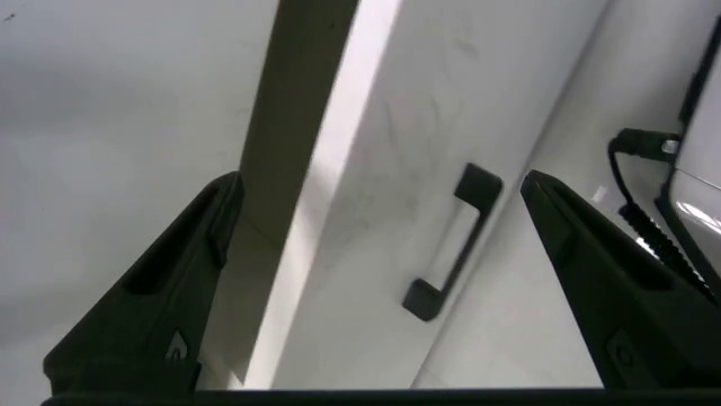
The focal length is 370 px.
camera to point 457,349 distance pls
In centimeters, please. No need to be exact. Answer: Estimated at 65 cm.
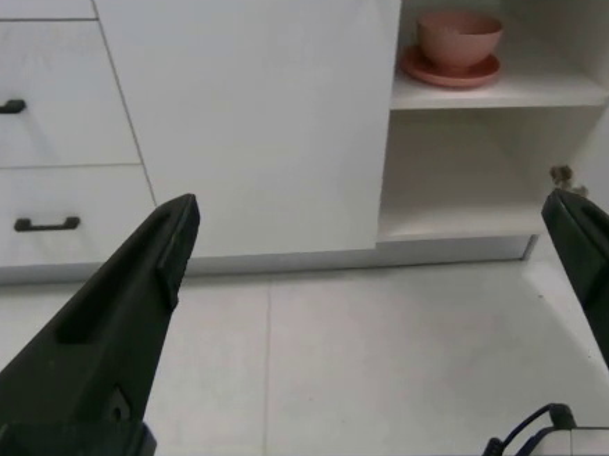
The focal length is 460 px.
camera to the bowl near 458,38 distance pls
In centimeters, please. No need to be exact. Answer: Estimated at 70 cm.
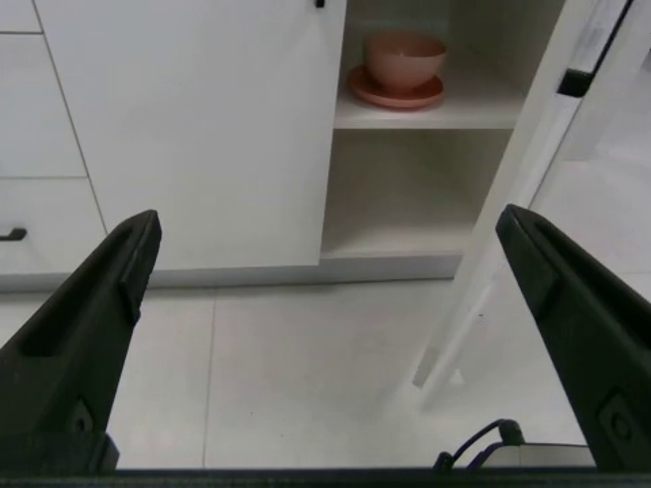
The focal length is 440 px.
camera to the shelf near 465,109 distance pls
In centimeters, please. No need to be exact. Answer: Estimated at 77 cm.
